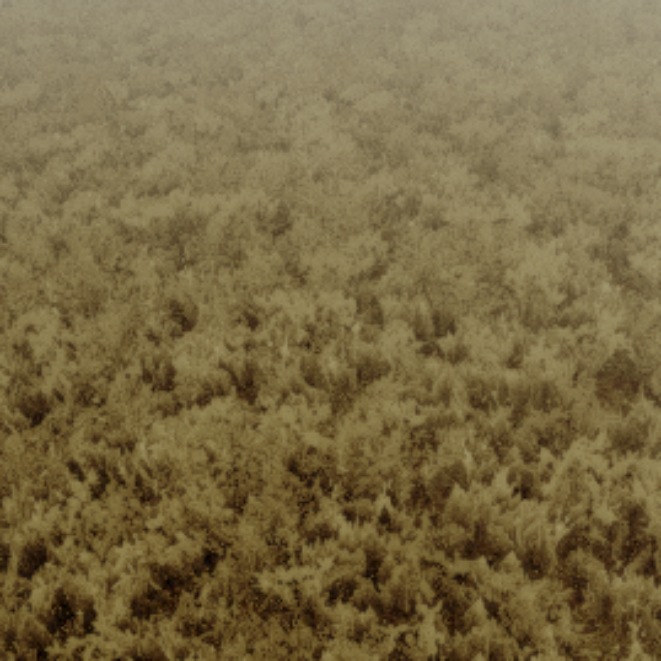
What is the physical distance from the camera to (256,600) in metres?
5.34

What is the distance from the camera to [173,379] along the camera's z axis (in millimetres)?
6565

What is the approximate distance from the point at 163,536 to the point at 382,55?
873 centimetres

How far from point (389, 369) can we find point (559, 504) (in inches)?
72.8

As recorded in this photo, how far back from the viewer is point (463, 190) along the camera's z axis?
8519 mm

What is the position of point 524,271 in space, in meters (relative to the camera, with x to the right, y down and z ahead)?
(1.68, -0.56, 6.97)

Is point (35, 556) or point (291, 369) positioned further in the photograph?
point (291, 369)

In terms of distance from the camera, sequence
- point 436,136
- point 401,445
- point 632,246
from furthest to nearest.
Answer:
point 436,136, point 632,246, point 401,445

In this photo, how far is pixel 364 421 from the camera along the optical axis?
595cm

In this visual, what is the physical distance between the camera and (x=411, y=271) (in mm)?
7374

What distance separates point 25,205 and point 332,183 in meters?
3.49

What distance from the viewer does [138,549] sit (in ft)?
17.3

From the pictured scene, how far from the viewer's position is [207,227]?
7.83m

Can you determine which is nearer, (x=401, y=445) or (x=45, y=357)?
(x=401, y=445)

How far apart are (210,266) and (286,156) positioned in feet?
7.06

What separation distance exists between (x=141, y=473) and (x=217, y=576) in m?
1.03

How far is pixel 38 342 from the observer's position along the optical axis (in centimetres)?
704

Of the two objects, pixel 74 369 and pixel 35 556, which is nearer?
pixel 35 556

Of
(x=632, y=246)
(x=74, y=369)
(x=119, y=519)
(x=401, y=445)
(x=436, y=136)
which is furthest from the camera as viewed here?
(x=436, y=136)

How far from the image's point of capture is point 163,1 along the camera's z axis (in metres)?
14.8

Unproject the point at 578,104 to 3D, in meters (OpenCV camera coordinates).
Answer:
(3.20, -2.97, 10.04)

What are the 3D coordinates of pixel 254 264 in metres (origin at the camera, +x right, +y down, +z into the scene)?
(-0.71, -0.64, 7.12)

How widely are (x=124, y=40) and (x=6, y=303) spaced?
780 centimetres
